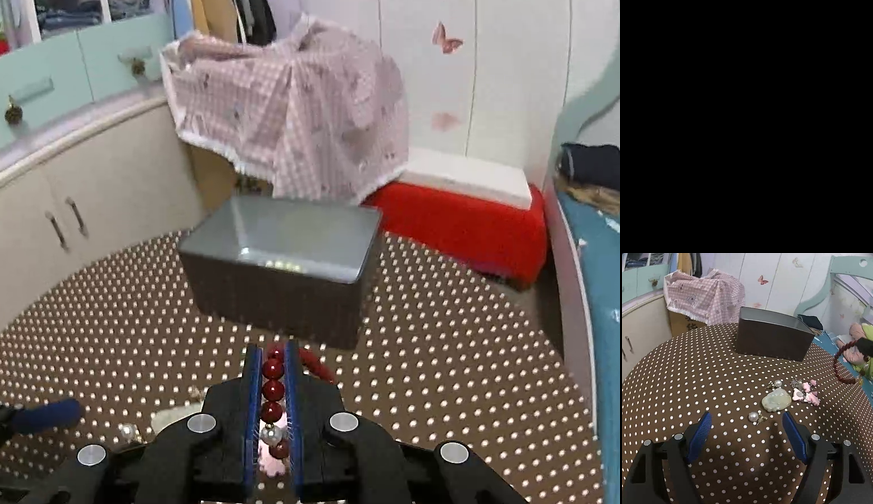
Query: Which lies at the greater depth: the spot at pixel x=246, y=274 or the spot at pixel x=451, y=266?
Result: the spot at pixel x=451, y=266
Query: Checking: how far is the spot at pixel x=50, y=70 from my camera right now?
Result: approximately 66.4 cm
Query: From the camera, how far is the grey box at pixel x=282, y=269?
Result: approximately 23.2 cm
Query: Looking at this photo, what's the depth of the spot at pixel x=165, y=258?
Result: approximately 37.0 cm
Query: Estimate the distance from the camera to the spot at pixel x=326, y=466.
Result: approximately 6.6 cm
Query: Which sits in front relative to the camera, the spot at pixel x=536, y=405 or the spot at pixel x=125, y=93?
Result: the spot at pixel x=536, y=405
